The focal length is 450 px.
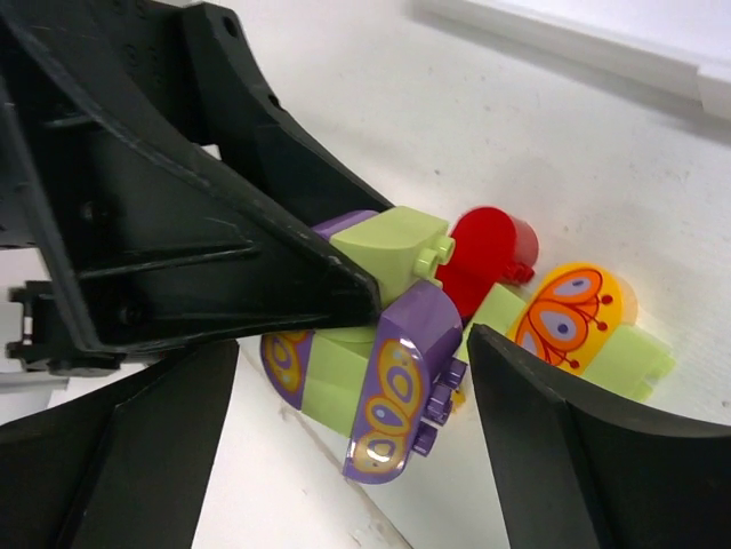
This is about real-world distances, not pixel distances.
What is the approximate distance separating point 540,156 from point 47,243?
23.2cm

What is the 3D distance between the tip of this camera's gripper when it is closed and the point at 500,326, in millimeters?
103

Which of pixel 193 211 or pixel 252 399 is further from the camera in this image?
pixel 252 399

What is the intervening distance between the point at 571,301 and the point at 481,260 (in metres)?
0.050

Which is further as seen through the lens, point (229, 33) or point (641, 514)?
point (229, 33)

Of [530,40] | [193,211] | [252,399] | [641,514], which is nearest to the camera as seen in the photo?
[641,514]

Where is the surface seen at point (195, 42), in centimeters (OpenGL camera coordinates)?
(-6.3, 8.7, -16.5)

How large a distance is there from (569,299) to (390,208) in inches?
3.90

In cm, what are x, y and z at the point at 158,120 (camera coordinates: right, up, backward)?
(-5.3, 4.0, -11.4)

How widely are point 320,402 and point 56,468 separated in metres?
0.087

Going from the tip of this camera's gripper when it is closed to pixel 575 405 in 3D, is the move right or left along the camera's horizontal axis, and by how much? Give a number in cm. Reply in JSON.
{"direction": "right", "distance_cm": 4.3}

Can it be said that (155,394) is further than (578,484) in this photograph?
Yes

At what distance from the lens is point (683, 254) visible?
0.203 metres

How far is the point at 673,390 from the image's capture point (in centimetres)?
20.1

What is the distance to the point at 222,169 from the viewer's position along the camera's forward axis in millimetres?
117

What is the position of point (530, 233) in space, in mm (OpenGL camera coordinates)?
(87, 23, -239)

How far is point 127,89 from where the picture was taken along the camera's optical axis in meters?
0.112

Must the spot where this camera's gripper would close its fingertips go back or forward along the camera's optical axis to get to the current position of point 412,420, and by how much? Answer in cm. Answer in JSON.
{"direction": "back", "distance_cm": 1.9}

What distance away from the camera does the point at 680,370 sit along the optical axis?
200 mm

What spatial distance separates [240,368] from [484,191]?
272 mm

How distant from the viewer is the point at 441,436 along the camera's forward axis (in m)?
0.275

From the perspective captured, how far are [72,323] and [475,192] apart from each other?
0.221 m

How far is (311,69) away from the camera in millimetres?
390

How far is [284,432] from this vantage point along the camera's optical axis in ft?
1.204

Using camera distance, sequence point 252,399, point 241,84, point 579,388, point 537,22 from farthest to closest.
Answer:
point 252,399, point 537,22, point 241,84, point 579,388

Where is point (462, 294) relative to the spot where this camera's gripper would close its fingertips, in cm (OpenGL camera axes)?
(5.5, 1.0, -9.1)

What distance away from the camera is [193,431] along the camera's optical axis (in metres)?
0.114
